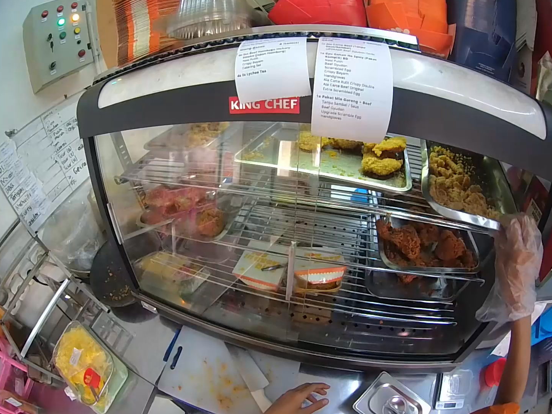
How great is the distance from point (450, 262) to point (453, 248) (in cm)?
2.8

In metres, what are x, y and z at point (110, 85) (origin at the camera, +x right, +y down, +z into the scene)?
(-0.287, -0.216, 0.291)

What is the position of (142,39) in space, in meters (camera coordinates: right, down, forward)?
(-0.192, -0.247, 0.234)

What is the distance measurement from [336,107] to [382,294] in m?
0.447

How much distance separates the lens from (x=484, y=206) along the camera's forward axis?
0.260 m

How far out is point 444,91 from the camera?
0.565ft

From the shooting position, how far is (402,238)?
0.399m

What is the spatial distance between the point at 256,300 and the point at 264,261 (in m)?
0.122

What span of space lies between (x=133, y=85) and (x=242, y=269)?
41.8 centimetres

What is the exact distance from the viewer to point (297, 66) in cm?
20.4

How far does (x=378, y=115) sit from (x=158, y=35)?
12.50 inches

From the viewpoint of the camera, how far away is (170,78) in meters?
0.254

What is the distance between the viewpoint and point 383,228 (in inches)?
16.40

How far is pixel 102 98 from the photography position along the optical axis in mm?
294

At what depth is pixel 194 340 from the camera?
0.543 meters

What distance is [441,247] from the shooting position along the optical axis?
38.3 centimetres

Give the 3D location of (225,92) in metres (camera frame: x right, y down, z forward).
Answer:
(-0.057, -0.131, 0.241)
